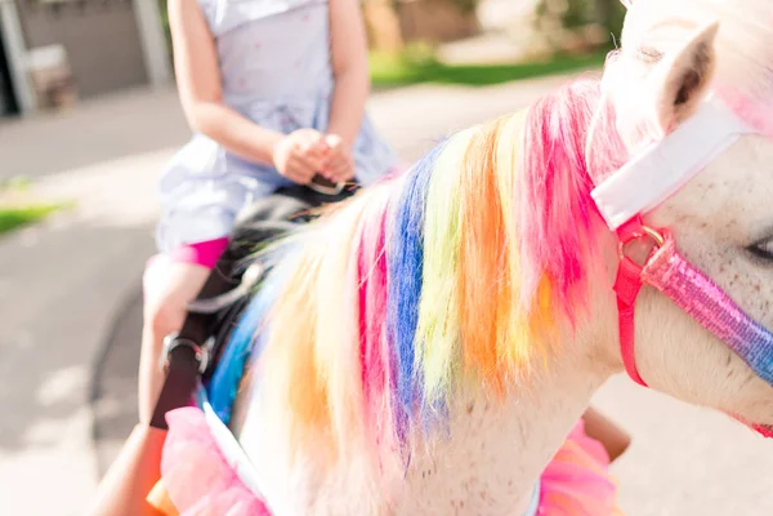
<question>What's the camera's distance to the metal halter ring at pixel <640, 235>, in feet? Spell it out.</question>
<answer>four feet</answer>
<question>In three-dimensional space, how far apart are the black saddle at pixel <223, 280> and the metal halter ring at pixel <640, 235>, in feet? Spell it out.</question>
<answer>two feet</answer>
<question>Looking at this photo, what's the depth of the black saddle at pixel <223, 280>, in feet? Spell it out.</question>
<answer>five feet</answer>
<question>Give me the depth of the pink mane strand at pixel <559, 190>. I need it in feet. Spell it out.</question>
<answer>four feet</answer>
